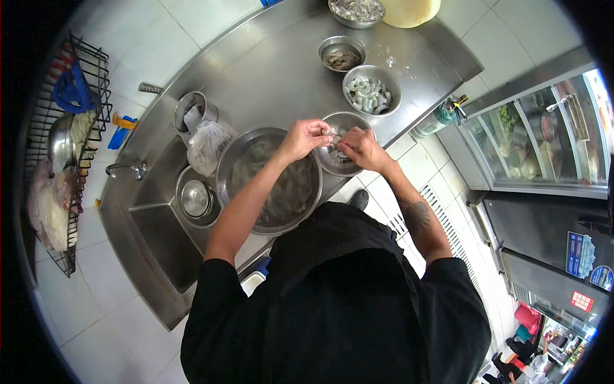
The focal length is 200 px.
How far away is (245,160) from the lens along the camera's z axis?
0.568m

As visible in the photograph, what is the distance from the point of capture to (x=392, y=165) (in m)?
0.429

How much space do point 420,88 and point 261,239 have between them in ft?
2.703

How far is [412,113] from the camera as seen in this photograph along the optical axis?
24.75 inches

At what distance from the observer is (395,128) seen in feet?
2.100

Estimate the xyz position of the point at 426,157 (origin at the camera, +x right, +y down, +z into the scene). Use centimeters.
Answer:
(86.0, -32.7, 145.7)

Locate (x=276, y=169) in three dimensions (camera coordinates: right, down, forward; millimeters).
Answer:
(-95, -57, 397)

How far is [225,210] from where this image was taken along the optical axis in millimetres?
361

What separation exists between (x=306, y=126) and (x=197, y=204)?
0.789 m

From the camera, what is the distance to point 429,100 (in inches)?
24.55

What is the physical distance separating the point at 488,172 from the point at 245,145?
5.330 ft

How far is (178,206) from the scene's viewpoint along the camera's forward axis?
2.890ft

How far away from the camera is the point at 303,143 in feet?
1.327

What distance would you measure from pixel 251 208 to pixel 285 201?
20.2 cm

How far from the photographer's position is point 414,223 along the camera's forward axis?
412 mm

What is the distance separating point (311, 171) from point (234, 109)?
1.524 ft

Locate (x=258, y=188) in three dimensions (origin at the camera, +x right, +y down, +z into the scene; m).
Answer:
(-0.132, -0.017, 0.391)
